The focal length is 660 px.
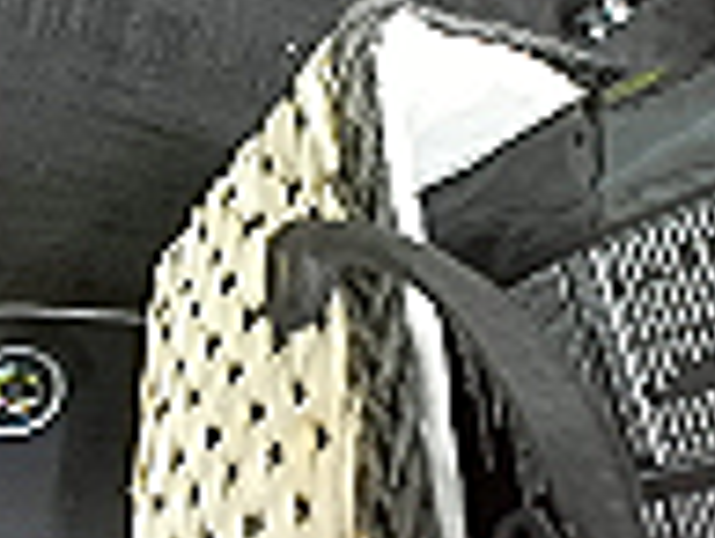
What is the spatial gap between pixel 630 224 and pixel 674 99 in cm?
4.5

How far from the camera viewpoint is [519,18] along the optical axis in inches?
40.74

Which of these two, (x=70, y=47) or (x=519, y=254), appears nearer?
(x=519, y=254)

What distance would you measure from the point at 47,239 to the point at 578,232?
24.09 inches

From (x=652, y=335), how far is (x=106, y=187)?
65.0 centimetres

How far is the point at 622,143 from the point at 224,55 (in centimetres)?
66.5

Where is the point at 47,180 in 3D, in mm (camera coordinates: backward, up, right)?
(-702, 89, -308)

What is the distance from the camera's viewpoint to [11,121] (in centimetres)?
69.1

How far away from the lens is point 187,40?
0.780 meters

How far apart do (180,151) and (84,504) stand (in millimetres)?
426

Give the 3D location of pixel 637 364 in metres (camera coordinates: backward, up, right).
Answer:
(-0.190, -0.029, 0.084)

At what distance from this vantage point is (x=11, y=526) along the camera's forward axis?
0.426m

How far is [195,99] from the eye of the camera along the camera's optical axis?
0.778m

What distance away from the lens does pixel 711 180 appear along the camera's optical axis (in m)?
0.191

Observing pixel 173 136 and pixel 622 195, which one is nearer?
pixel 622 195

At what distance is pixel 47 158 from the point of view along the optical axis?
2.307 ft

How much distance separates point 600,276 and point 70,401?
1.235ft

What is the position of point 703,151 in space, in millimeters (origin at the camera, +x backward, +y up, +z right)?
(-195, 37, 108)

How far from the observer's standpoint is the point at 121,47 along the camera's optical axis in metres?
0.746

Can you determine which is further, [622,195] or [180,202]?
[180,202]

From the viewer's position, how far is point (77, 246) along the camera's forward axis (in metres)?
0.708
